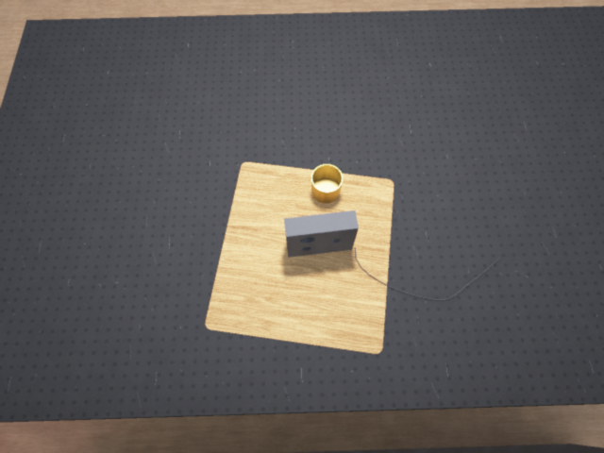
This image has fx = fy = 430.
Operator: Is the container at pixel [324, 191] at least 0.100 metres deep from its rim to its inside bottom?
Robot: No
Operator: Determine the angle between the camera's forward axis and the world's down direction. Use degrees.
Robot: 23 deg
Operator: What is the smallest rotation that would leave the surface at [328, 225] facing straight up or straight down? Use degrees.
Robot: 0 deg
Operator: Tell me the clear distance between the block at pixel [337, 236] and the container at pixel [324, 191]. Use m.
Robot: 0.086 metres
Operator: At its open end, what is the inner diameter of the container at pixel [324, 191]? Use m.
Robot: 0.072 metres
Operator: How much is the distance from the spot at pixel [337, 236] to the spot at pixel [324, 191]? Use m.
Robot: 0.137 metres
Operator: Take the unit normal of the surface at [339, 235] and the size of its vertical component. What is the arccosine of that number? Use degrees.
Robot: 88 deg
